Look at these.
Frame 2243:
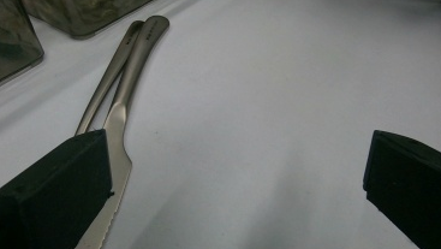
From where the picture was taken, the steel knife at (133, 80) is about 0.170 m away.
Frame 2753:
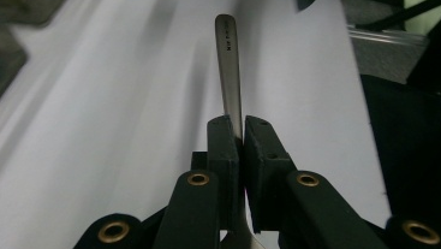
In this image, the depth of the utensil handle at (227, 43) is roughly 0.139 m.
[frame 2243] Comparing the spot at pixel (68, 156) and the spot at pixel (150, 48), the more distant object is the spot at pixel (150, 48).
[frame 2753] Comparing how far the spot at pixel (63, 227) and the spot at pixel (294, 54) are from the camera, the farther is the spot at pixel (294, 54).
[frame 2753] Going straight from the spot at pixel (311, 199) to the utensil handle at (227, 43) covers 0.098 m.
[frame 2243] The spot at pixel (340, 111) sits 0.184 m from the camera.
